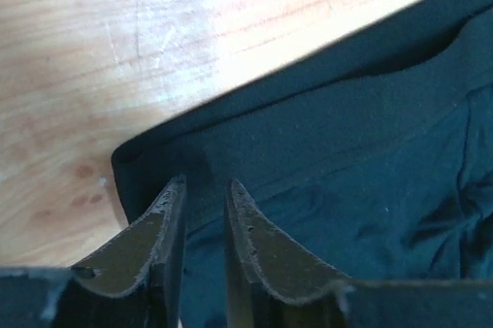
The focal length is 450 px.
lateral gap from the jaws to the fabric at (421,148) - 10.0 centimeters right.
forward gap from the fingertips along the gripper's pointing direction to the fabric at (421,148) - 4.5 centimeters.
